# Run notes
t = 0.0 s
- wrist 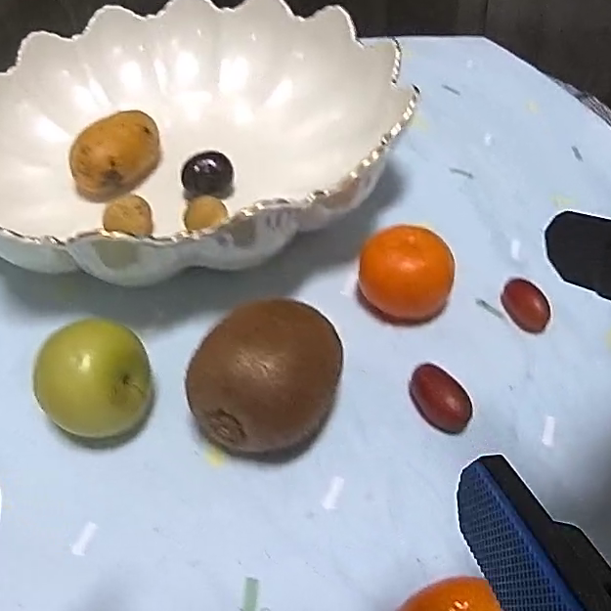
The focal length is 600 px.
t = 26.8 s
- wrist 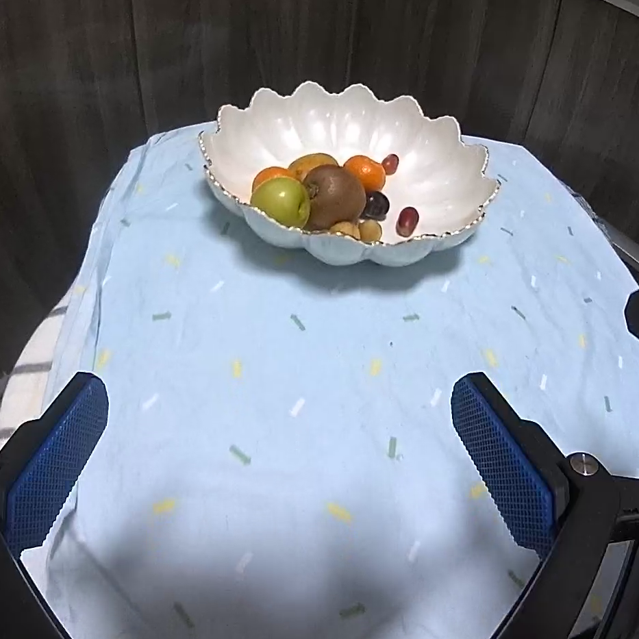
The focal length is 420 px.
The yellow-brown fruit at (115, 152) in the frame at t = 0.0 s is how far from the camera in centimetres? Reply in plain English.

From the lens, the yellow-brown fruit at (115, 152) in the frame at t = 0.0 s is about 32.9 cm away.

